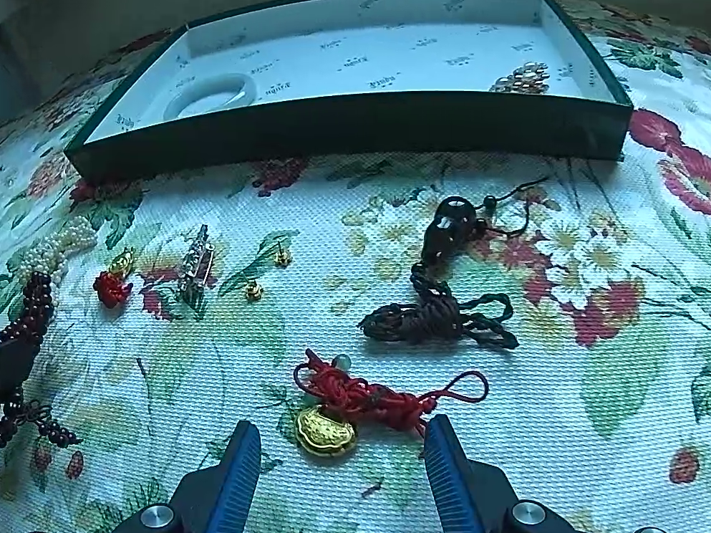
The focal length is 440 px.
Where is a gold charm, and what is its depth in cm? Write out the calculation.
Pixel: (323, 435)
Edges: (296, 419), (351, 450)
Size in pixels = √((351 - 296)² + (450 - 419)²) = 63 px
Real size ≈ 2.0 cm
Depth = focal length × real size / size in pixels = 440 × 2.0 / 63 = 14.0 cm
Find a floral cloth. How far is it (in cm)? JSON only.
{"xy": [705, 377], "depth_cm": 12.2}
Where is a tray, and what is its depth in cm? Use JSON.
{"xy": [387, 66], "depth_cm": 26.4}
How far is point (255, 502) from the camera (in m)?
0.13
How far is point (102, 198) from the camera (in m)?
0.25
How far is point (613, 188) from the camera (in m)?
0.18
